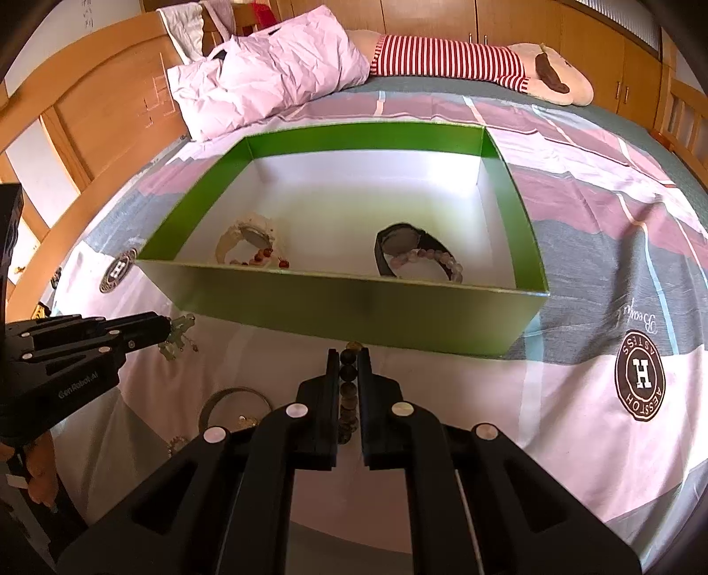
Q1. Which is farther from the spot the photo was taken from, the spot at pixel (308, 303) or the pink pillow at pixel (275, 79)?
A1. The pink pillow at pixel (275, 79)

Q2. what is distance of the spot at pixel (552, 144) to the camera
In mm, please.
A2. Around 329 mm

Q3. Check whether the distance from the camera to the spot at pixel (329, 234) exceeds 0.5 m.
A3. Nope

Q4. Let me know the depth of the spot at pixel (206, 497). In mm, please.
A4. Around 41 mm

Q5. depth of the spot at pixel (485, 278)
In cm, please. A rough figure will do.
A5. Around 19 cm

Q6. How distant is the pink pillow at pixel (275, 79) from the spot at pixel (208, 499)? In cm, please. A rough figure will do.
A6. Around 71 cm

